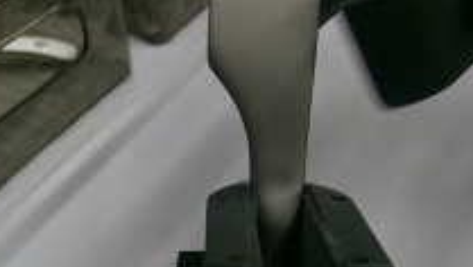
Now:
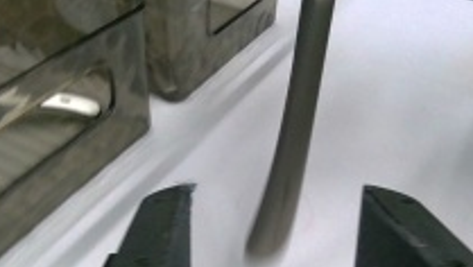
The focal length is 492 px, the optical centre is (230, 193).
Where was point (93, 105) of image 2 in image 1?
[71, 49]
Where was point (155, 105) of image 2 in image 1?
[135, 47]
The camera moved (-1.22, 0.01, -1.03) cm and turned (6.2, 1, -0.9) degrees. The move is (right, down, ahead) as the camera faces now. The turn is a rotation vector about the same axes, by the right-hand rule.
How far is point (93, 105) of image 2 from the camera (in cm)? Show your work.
Same point in image 1: (71, 49)
Lens distortion: small
Corrected for the turn = (71, 49) rotated by (-6.2, -1, 0.9) degrees = (67, 102)
Disparity in x = 67 - 93 = -26 px
Pixels from centre = 67 - 230 = -163 px
Depth = (focal length * move right - pixels from centre * move ahead) / disparity = (492 * (-1.22) - (-163) * (-1.03)) / (-26) = (-600.24 - 167.89) / (-26) = -768.13 / (-26) = 29.5 cm
